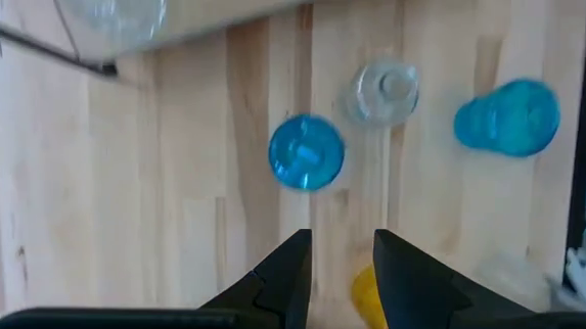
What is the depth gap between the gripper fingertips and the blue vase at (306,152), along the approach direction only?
Estimated 16.1 centimeters.
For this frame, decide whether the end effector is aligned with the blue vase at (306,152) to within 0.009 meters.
No.
